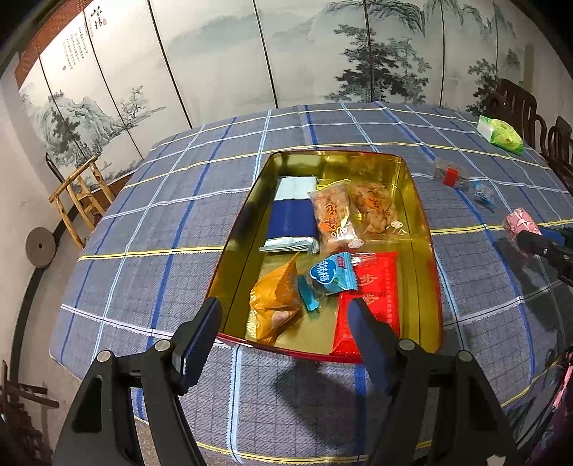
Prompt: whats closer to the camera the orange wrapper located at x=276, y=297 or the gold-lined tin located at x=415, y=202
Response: Weighing the orange wrapper located at x=276, y=297 against the gold-lined tin located at x=415, y=202 for camera distance, the nearer is the orange wrapper.

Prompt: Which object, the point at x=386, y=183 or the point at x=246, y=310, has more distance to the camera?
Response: Measured from the camera, the farther of the point at x=386, y=183 and the point at x=246, y=310 is the point at x=386, y=183.

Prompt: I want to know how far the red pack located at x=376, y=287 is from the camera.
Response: The red pack located at x=376, y=287 sits 17.8 cm from the camera.

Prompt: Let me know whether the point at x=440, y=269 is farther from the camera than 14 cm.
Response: Yes.

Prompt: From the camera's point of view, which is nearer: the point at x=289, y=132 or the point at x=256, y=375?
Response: Comparing how far the point at x=289, y=132 and the point at x=256, y=375 are from the camera, the nearer is the point at x=256, y=375.

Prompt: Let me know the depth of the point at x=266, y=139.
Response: The point at x=266, y=139 appears at a camera distance of 42.2 cm.

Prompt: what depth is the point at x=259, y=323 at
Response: The range from the camera to the point at x=259, y=323 is 16.6 cm.

